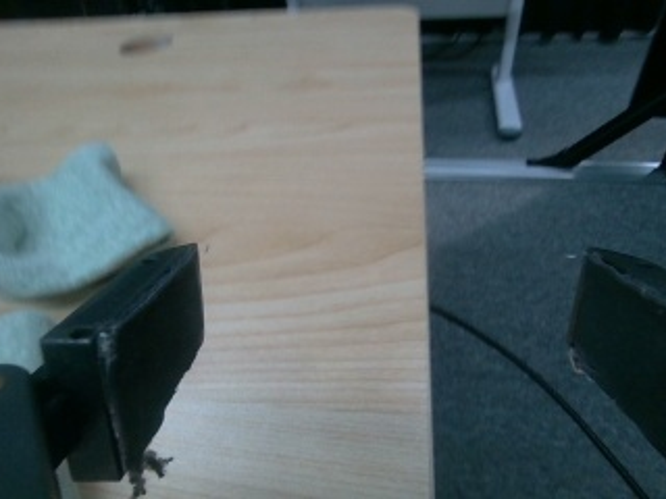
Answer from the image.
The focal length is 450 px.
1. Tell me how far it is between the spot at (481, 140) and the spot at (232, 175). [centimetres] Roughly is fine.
135 cm.
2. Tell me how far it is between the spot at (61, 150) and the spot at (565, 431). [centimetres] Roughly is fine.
81 cm.
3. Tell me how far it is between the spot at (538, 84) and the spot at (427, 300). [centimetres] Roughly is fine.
184 cm.
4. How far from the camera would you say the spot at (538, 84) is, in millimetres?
1714 mm.
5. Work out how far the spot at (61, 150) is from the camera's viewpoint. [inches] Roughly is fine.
11 in.
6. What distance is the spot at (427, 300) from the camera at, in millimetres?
170 mm.
